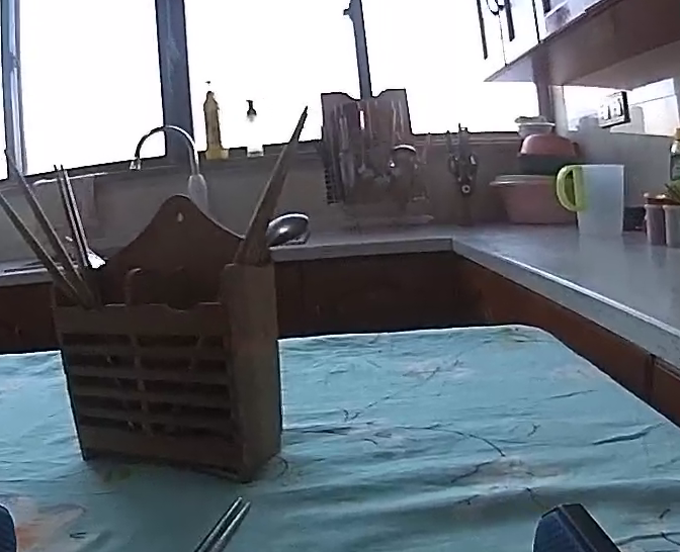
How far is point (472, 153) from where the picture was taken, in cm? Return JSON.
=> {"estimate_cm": 180.7}
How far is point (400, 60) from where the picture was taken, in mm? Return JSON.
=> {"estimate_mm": 2104}
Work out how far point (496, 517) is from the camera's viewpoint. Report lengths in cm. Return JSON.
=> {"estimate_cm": 31.2}
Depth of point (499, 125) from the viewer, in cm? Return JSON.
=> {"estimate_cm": 210.6}
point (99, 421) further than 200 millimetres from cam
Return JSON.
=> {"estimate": true}
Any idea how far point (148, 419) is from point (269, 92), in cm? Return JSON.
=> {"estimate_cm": 185.8}
